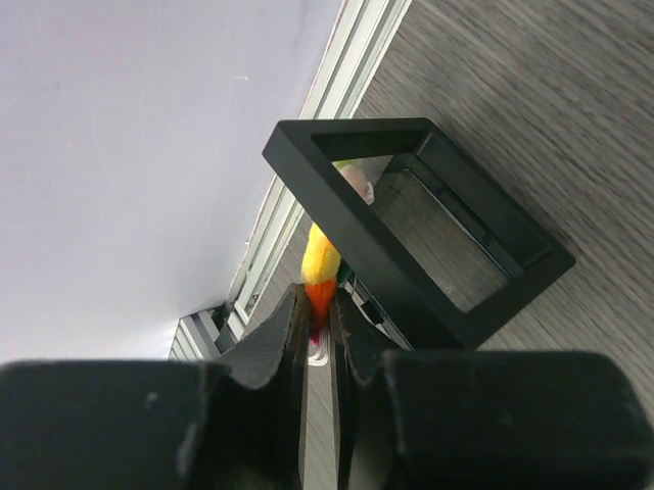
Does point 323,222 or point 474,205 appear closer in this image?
point 323,222

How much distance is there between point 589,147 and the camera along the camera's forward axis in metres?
0.11

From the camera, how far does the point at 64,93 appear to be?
6.47 inches

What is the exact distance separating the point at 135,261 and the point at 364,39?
0.22 meters

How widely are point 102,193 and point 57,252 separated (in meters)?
0.05

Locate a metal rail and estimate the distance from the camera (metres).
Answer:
[340, 77], 0.191 metres

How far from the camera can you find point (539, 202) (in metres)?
0.12

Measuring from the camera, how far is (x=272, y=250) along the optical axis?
28.5cm

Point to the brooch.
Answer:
(319, 267)

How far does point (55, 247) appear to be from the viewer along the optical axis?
0.23m

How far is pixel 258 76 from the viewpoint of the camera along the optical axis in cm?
21.4

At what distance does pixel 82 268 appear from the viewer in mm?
261

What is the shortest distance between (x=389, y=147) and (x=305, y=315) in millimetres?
59

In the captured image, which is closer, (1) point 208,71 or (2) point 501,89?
(2) point 501,89

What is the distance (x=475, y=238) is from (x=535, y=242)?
21mm

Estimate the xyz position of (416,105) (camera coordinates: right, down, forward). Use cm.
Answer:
(3.3, -5.2, 14.8)

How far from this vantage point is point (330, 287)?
129 mm

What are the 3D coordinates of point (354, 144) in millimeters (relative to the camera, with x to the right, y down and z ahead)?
(7, -29, 114)

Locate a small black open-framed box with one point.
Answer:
(450, 296)

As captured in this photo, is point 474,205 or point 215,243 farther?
point 215,243
